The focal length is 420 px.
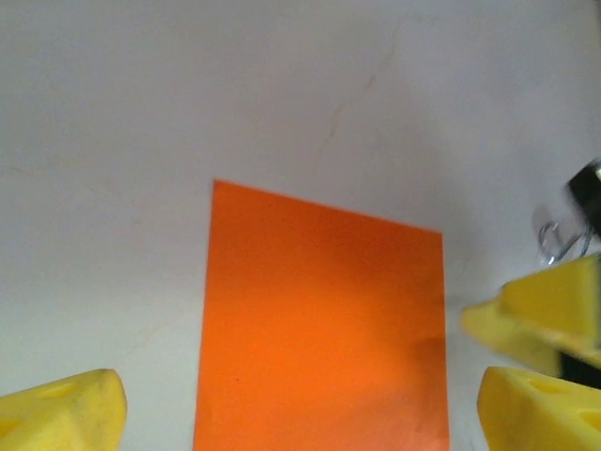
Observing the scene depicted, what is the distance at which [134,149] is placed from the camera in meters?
0.201

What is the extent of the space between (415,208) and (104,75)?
22.6 centimetres

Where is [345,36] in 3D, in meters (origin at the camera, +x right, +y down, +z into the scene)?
(0.033, -0.137, 0.303)

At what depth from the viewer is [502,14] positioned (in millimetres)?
459

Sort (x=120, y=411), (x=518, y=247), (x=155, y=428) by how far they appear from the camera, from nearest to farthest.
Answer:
1. (x=120, y=411)
2. (x=155, y=428)
3. (x=518, y=247)

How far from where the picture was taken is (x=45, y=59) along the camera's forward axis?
18.4 centimetres

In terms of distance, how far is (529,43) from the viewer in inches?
19.28

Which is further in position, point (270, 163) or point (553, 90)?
point (553, 90)

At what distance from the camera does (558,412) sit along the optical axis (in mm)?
68

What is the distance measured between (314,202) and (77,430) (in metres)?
0.201

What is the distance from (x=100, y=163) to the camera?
191 mm

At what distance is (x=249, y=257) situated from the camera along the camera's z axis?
0.228 metres

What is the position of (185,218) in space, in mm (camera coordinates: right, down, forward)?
(-59, -4, 210)

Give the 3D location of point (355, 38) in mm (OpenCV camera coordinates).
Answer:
(40, -138, 309)

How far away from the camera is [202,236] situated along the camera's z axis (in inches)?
8.44

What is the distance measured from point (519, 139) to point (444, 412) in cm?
29.1

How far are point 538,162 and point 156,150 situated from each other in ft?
1.359

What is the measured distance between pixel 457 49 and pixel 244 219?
0.290m

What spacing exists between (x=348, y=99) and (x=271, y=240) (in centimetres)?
12.2

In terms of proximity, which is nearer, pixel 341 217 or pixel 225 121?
pixel 225 121

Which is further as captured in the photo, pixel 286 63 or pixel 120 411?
pixel 286 63

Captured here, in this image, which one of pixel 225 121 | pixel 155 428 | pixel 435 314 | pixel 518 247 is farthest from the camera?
pixel 518 247

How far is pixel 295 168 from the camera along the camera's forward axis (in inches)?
10.11
